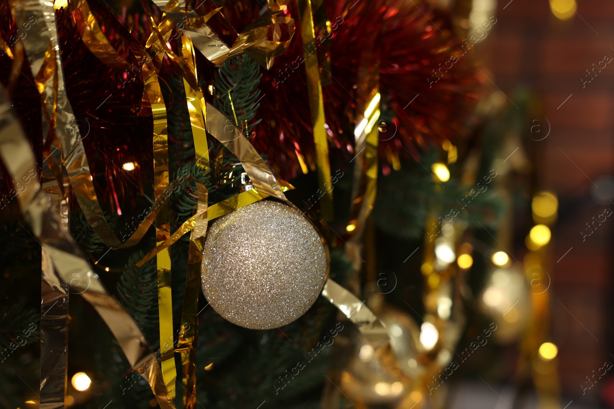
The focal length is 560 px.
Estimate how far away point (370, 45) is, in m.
0.299
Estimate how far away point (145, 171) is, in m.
0.277
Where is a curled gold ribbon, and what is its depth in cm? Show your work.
Position in the image: (357, 313)
Edge pixels: (326, 281), (386, 343)
Apparent span = sqrt((386 - 326)^2 + (343 - 281)^2) = 86 px
Real span ≈ 4.4 cm
Depth = focal length * real span / apparent span = 560 * 4.4 / 86 = 28.7 cm
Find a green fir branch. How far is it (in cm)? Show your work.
Position in the image: (141, 293)
Edge pixels: (134, 253), (148, 337)
Apparent span = sqrt((148 - 134)^2 + (337 - 253)^2) = 85 px
Real span ≈ 4.3 cm
Depth = focal length * real span / apparent span = 560 * 4.3 / 85 = 28.3 cm
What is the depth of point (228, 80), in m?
0.262
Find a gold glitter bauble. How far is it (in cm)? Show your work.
Position in the image: (263, 265)
Edge pixels: (227, 318), (298, 211)
Apparent span = sqrt((298 - 227)^2 + (318 - 211)^2) = 128 px
Real span ≈ 5.8 cm
Depth = focal length * real span / apparent span = 560 * 5.8 / 128 = 25.4 cm
